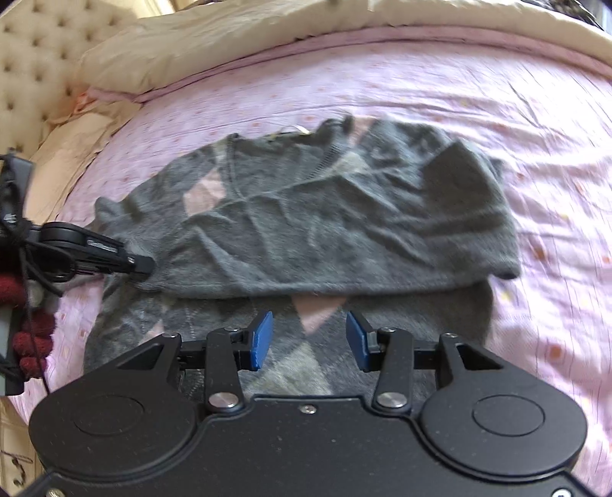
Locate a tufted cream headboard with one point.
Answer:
[31,69]

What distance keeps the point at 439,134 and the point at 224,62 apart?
54.9 cm

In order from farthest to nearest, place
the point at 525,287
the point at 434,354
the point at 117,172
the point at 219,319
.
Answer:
the point at 117,172 > the point at 219,319 > the point at 525,287 > the point at 434,354

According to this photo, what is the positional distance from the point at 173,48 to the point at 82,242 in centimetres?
68.1

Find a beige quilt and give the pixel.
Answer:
(230, 42)

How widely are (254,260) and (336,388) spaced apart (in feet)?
0.412

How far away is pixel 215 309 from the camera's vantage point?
0.744 ft

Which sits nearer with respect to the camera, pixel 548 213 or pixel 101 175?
pixel 548 213

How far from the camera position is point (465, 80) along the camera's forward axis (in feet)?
1.042

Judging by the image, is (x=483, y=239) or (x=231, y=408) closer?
(x=231, y=408)

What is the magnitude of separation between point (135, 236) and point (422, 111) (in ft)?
1.265

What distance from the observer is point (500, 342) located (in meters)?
0.158

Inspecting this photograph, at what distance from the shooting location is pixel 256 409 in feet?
0.181

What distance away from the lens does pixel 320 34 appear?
0.477 m

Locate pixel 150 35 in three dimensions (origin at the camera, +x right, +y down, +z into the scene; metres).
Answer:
(-0.530, -0.718, 0.622)

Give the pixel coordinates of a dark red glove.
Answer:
(27, 333)

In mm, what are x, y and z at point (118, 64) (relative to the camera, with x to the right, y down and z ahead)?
(-566, -557, 558)

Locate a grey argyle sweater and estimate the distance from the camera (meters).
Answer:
[329,214], 0.243 meters

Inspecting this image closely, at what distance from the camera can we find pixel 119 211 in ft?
1.135

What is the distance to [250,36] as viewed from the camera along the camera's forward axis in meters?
0.483

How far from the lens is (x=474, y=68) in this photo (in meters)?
0.332
